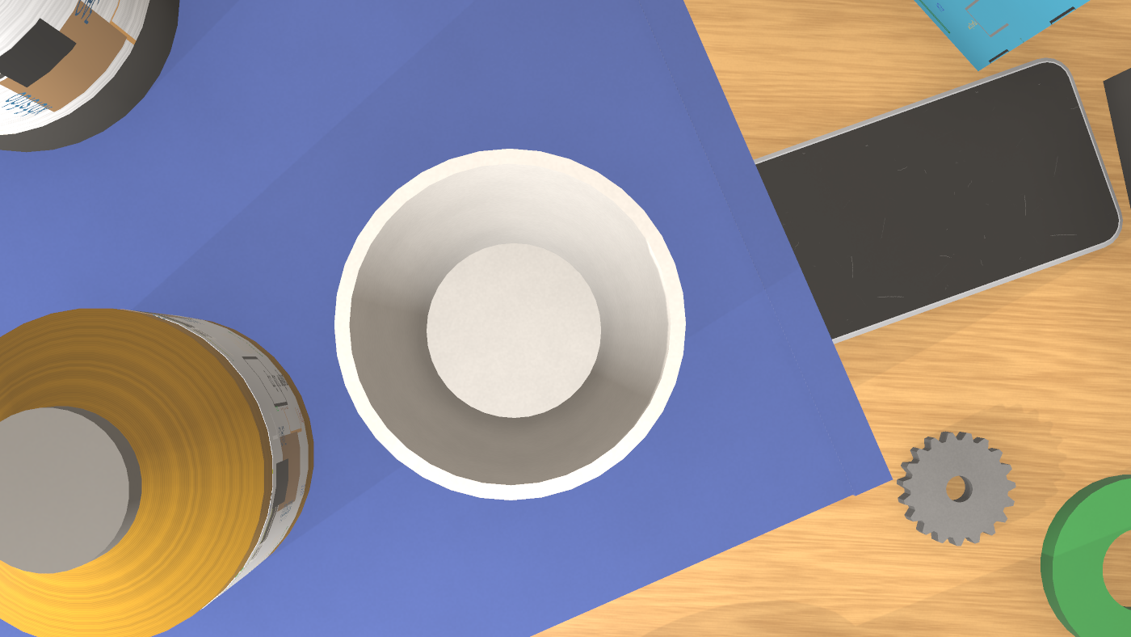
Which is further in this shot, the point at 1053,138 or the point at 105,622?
the point at 1053,138

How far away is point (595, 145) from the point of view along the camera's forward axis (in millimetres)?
543

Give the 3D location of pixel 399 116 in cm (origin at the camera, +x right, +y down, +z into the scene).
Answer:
(-4.1, -5.0, 54.2)

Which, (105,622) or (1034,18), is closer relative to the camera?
(105,622)

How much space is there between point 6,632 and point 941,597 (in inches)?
16.19

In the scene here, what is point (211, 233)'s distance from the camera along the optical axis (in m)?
0.541

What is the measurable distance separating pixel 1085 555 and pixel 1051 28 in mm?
202

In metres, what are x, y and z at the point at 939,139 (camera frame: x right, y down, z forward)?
(0.143, -0.068, 0.831)

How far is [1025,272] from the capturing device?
2.725 feet

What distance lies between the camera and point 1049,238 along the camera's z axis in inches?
32.70

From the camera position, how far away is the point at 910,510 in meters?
0.831

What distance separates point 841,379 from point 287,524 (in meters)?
0.142

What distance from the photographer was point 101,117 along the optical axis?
1.724 feet

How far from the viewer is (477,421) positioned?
0.518m

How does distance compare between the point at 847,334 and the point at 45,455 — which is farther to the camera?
the point at 847,334

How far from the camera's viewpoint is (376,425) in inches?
17.07

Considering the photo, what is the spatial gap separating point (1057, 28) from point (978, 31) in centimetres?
5.8
